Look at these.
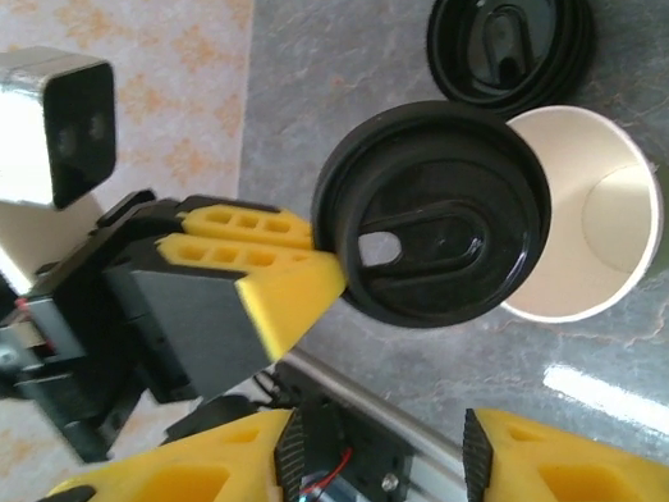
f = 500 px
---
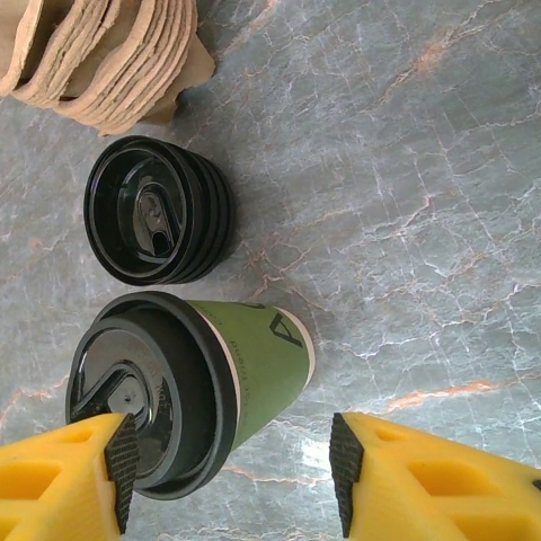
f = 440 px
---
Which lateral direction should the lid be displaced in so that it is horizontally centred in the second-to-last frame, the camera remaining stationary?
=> left
